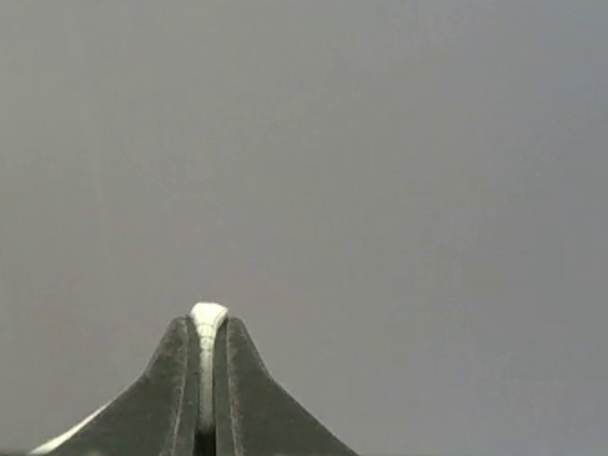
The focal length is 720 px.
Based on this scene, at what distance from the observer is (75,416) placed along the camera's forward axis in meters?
0.97

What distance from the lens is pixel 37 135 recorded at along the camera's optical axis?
89.5 centimetres

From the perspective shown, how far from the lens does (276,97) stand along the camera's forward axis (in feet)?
2.59

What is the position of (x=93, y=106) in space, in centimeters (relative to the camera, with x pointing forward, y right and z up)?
(86.1, -26.0, 15.0)

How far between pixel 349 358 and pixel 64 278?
0.40 metres

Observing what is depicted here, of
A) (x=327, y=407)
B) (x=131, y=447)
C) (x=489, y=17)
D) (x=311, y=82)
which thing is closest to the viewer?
(x=131, y=447)

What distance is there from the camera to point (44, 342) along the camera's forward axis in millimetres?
961

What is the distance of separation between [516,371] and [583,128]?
0.26m

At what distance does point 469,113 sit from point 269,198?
0.23 meters

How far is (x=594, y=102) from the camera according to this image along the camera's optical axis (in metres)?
0.70

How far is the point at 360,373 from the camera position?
82.4cm

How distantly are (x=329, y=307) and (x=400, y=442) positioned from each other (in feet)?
0.57

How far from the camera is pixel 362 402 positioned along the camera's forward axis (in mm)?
830

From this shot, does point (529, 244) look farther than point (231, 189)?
No

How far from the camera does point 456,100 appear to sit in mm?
736

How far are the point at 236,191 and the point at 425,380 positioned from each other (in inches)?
11.76

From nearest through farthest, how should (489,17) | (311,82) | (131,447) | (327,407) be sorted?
(131,447)
(489,17)
(311,82)
(327,407)

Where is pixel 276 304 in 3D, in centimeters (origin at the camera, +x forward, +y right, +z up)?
(83.9, -3.3, -9.0)

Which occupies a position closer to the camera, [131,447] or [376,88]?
[131,447]

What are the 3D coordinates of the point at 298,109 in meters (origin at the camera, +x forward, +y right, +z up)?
(0.786, -0.008, 0.128)

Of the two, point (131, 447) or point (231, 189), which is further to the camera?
point (231, 189)

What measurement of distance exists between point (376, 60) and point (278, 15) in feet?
0.39

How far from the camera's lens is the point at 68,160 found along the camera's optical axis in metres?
0.89
